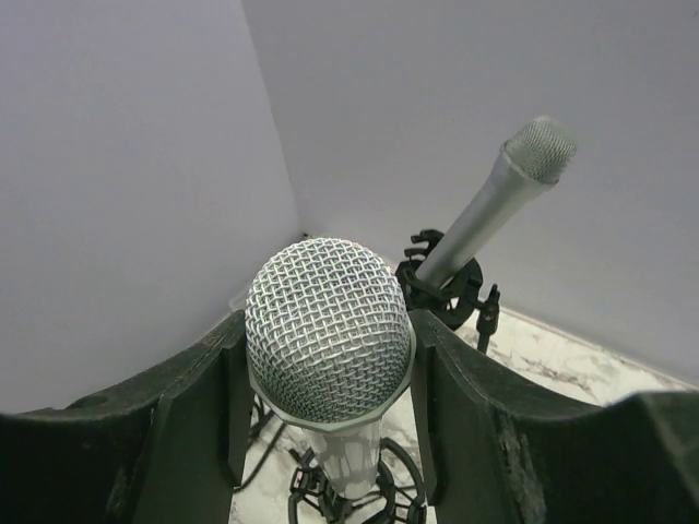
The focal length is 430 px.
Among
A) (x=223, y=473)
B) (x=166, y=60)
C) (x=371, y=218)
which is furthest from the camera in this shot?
(x=371, y=218)

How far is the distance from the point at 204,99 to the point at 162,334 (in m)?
0.399

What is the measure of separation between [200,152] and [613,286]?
0.658 meters

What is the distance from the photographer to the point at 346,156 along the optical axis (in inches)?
29.85

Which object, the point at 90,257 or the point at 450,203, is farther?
the point at 450,203

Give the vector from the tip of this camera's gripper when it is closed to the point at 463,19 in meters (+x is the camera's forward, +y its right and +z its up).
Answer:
(0.349, 0.137, 0.308)

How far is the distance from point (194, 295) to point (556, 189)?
61.5 cm

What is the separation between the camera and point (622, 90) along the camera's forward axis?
449mm

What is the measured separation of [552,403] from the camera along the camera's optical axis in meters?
0.068

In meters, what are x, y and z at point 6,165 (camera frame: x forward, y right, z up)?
(0.484, -0.396, 0.113)

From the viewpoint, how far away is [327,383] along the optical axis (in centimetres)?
11.1

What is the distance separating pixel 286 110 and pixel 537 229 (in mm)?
474

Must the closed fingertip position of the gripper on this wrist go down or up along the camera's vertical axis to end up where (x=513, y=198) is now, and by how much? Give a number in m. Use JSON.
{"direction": "up", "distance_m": 0.070}

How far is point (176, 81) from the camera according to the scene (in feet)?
2.027

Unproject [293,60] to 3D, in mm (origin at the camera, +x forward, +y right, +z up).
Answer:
(689, -96, 329)

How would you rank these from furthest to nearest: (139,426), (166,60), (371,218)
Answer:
(371,218) → (166,60) → (139,426)

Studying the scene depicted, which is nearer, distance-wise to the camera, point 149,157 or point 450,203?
point 149,157

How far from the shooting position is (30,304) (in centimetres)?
55.1

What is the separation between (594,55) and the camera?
44.5 centimetres

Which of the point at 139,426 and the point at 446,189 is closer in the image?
the point at 139,426

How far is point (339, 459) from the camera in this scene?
0.554 feet

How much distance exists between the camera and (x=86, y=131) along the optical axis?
54.2cm

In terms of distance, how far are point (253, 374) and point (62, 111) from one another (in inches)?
21.75

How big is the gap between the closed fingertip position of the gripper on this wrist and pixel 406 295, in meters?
0.264

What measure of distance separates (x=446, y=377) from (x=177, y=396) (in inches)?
2.14

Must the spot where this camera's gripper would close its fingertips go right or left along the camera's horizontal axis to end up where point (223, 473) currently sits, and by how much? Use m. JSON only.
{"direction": "left", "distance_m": 0.025}

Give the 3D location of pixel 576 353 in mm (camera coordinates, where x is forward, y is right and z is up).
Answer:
(671, 353, -140)
